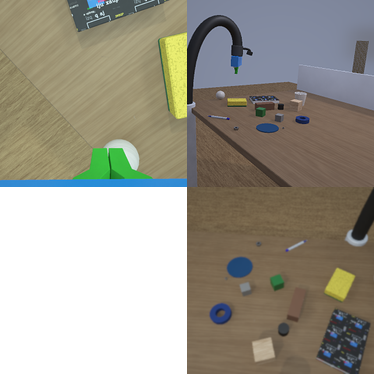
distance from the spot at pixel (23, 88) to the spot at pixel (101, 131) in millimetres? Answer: 972
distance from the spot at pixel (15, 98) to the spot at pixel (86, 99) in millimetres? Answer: 1007
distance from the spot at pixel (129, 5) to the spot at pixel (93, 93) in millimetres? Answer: 132
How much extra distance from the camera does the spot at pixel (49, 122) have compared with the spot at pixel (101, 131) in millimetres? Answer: 926
